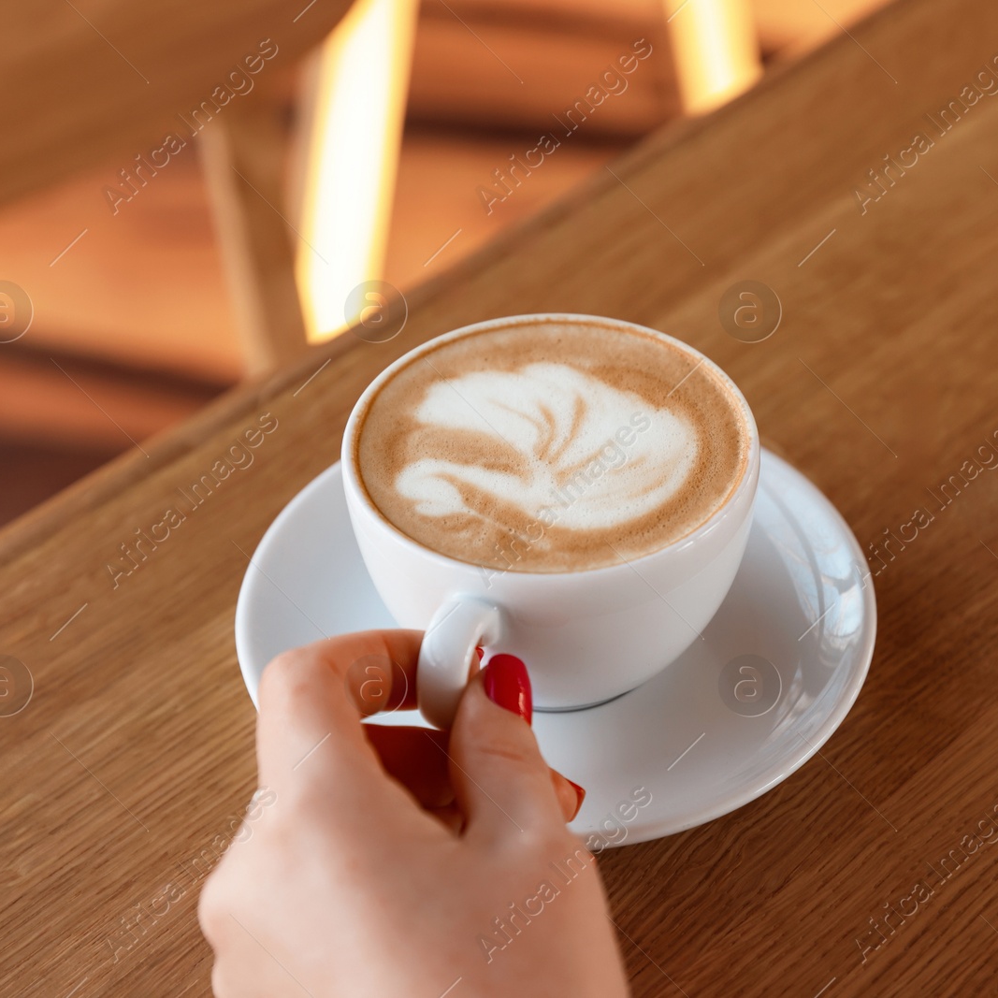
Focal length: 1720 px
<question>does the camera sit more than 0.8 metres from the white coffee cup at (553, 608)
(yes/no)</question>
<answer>no</answer>
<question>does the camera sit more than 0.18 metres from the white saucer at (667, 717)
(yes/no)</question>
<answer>yes</answer>
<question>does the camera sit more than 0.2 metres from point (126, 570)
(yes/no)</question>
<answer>yes</answer>
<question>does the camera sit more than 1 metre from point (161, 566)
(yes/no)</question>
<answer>no</answer>
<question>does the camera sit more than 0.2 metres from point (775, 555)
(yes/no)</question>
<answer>yes</answer>
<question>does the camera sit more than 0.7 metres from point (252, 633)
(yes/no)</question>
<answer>no</answer>
